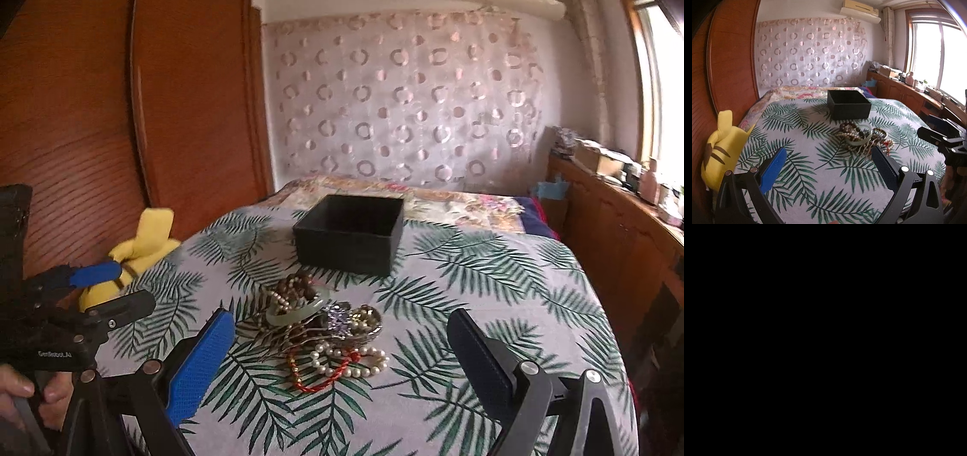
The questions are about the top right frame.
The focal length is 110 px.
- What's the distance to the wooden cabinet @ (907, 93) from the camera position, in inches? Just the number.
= 47.7
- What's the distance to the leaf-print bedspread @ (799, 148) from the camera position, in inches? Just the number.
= 9.1
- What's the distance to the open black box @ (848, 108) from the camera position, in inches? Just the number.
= 12.3
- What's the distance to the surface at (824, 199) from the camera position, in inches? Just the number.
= 5.5
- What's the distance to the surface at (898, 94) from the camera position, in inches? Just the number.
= 54.6
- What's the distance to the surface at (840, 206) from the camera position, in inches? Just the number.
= 5.1
